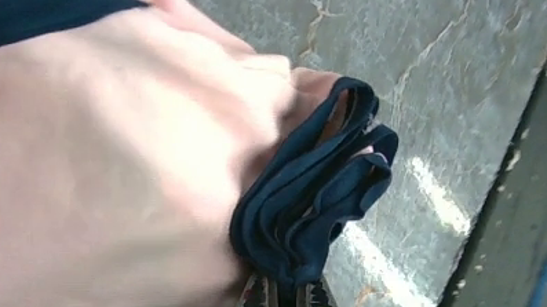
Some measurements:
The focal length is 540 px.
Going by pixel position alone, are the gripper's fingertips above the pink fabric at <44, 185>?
No.
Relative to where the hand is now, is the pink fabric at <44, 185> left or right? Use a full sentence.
The pink fabric at <44, 185> is positioned to the gripper's left.
